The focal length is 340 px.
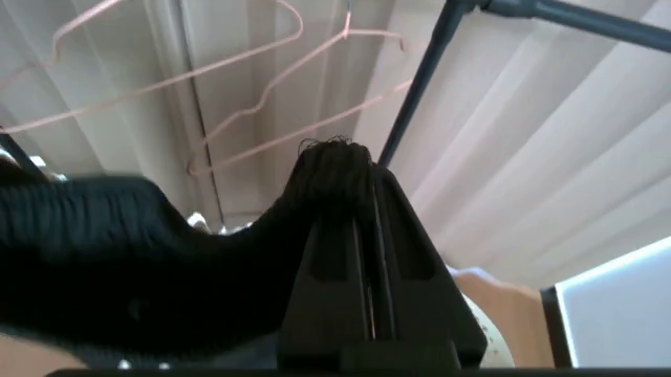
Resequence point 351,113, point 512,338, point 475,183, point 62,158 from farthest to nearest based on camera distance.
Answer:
point 512,338 > point 62,158 > point 475,183 > point 351,113

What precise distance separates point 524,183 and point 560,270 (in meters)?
0.625

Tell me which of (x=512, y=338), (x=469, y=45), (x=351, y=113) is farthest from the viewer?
(x=512, y=338)

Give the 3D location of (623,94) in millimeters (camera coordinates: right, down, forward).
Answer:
(559, -183, 649)

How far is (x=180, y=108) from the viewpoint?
856mm

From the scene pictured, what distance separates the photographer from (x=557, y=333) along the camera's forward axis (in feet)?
4.453

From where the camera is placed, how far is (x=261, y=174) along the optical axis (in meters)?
1.094

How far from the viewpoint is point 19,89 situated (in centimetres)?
88.1

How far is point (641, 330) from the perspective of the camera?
3.414 feet

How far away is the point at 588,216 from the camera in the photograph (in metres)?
0.987

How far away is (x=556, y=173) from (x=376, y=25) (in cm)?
59.8

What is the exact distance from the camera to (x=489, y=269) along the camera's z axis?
137.7 centimetres

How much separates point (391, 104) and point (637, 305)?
3.455 feet

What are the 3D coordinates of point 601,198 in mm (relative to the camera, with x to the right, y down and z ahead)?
(724, 25, 911)

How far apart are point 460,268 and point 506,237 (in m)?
0.313

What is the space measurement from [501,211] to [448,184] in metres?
0.205

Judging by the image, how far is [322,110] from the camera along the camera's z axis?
33.04 inches

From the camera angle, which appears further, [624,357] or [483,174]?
[624,357]

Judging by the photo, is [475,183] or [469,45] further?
[475,183]

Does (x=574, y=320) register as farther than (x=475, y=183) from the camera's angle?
Yes

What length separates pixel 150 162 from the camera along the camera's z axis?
1049 mm

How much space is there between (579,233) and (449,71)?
765 millimetres

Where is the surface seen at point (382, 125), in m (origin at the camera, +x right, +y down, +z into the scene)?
(0.113, -0.150, 0.794)
